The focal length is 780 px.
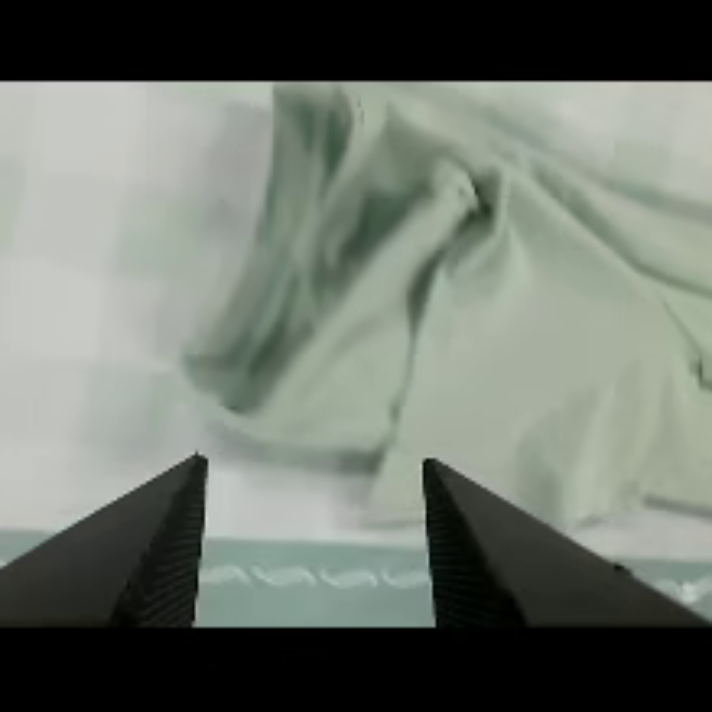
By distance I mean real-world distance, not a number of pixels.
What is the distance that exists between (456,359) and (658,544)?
185 millimetres

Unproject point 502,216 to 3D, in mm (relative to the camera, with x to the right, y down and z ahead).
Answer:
(70, -67, 380)

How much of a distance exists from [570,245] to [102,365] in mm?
235

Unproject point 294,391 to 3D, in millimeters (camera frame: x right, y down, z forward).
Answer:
(-28, 16, 358)

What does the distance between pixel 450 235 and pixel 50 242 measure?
0.179 m

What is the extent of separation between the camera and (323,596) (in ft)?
1.266

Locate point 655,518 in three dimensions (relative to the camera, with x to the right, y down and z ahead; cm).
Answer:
(17.4, 9.5, 45.9)

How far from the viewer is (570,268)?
1.318 feet

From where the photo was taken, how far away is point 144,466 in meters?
0.339

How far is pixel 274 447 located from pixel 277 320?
5.9cm

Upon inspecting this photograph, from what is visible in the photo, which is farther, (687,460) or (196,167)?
(687,460)

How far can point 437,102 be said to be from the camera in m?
0.356

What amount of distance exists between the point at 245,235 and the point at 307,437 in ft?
0.321

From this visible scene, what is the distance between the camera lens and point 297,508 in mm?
371

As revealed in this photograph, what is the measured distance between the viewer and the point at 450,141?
14.24 inches

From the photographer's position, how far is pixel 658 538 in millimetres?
463

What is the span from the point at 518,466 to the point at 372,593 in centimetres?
10.1

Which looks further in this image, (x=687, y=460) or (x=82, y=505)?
(x=687, y=460)

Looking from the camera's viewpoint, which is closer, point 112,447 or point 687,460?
point 112,447

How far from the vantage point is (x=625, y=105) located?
1.293 feet

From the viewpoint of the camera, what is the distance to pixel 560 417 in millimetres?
418
